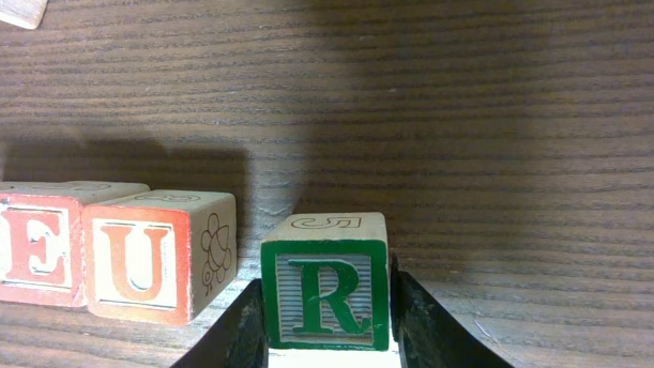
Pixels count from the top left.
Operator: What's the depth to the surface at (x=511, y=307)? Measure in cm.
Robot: 10.6
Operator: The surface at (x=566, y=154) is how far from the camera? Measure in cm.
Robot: 9.9
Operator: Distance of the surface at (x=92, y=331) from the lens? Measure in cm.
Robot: 12.7
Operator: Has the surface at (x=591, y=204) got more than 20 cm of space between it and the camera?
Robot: no
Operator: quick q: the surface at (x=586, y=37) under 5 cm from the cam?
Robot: no
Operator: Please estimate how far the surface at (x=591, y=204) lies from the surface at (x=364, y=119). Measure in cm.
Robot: 7.0
